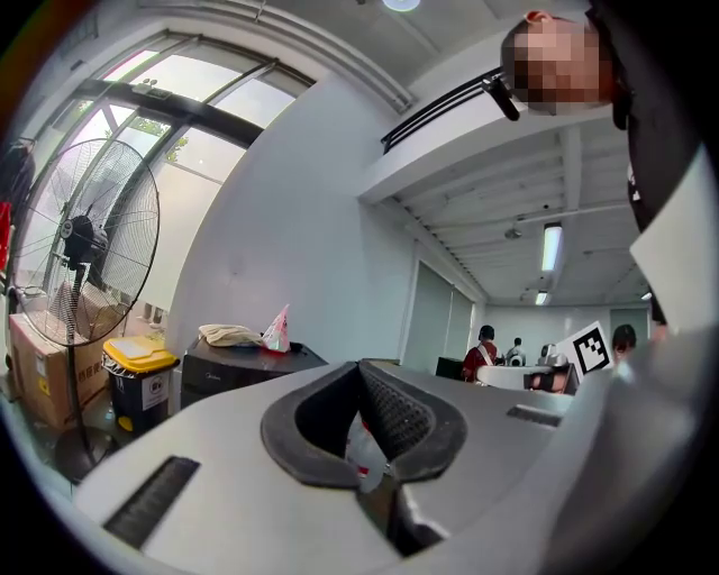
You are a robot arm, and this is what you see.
[request] Next: pixel (248, 291) or pixel (290, 284), which is closer to the camera?
[reply] pixel (248, 291)
[request] Pixel (243, 173) is it farther from camera than pixel (402, 186)?
[reply] no
[request] What's the camera's distance to pixel (480, 167)? A rough figure will do.
[reply] 1.2m
